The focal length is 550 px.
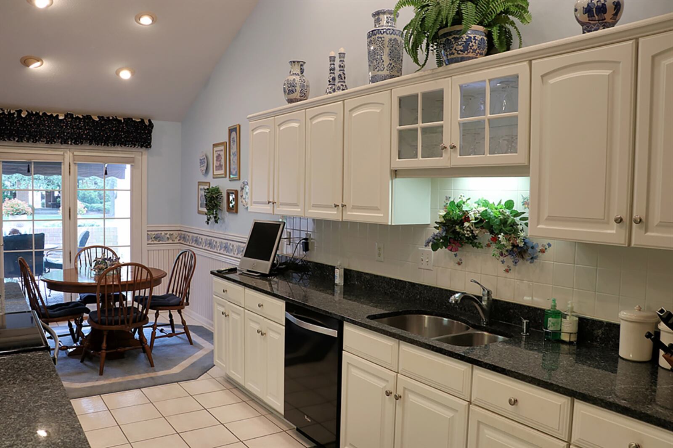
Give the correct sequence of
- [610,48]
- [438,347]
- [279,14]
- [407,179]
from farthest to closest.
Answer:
[279,14]
[407,179]
[438,347]
[610,48]

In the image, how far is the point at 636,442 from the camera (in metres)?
1.69

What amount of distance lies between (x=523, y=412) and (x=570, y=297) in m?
0.73

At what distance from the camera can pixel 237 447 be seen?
3326 mm

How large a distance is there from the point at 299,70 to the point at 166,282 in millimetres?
4048

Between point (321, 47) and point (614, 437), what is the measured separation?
3.39 metres

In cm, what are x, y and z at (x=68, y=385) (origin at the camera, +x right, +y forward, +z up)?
(-209, 429, -126)

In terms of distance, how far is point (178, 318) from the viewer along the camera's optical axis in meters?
6.52

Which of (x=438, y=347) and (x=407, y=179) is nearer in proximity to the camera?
(x=438, y=347)

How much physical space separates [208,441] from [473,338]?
1.79 meters

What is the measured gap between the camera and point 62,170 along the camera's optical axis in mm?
6387

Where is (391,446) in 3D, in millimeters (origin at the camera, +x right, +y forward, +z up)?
(265, 2648, -1074)

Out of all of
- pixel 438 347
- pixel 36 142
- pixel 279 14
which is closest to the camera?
pixel 438 347

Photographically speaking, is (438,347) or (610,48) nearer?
(610,48)

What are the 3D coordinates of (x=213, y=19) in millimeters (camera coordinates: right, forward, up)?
(-1182, 5293, 1975)

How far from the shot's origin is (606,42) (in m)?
2.02

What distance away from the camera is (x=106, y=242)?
6.68 metres

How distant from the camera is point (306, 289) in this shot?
3.71 meters

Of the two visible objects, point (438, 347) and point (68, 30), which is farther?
point (68, 30)

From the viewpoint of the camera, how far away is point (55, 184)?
6383 mm

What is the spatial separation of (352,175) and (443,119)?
80 cm

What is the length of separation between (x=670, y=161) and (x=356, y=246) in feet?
7.50

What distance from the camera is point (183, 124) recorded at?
691cm
